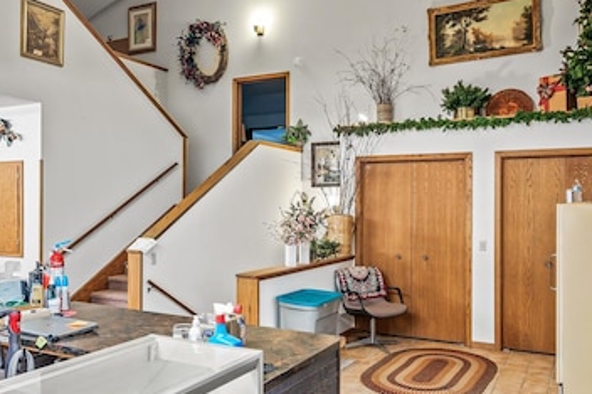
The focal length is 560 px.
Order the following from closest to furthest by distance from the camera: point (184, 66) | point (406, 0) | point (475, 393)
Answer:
1. point (475, 393)
2. point (406, 0)
3. point (184, 66)

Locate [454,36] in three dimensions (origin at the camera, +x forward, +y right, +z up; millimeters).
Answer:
(6321, 1763, 1776)

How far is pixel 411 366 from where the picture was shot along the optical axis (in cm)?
510

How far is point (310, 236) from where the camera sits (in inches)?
230

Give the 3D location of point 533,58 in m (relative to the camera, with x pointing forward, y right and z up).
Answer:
(5.95, 2.48, 1.44)

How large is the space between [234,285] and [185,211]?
1.13 m

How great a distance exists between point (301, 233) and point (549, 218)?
2.45 m

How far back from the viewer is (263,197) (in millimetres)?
6292

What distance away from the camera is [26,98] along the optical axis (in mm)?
5259

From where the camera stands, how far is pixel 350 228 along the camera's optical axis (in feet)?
21.0

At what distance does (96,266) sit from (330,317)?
2.60 metres

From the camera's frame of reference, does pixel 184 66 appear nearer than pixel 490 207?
No

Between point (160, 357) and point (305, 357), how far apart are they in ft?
1.92

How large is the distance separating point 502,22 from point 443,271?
273cm

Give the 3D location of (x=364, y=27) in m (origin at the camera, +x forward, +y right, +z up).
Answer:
(6.89, 0.82, 2.04)

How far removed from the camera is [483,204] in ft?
19.1

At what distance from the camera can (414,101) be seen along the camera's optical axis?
21.5ft

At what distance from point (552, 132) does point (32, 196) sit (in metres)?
5.06

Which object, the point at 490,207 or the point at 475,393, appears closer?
the point at 475,393

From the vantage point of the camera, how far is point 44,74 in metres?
5.44

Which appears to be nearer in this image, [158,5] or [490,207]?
[490,207]

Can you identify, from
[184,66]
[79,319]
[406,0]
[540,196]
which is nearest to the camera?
[79,319]

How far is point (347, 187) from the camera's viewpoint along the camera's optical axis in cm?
660
